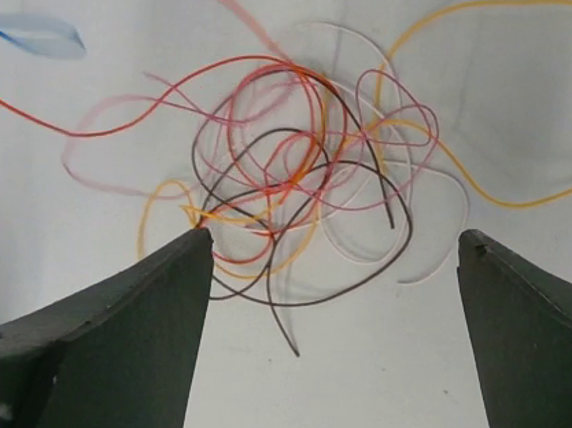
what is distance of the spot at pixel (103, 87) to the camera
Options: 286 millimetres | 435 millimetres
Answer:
435 millimetres
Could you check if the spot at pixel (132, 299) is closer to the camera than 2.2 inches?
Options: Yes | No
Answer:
No
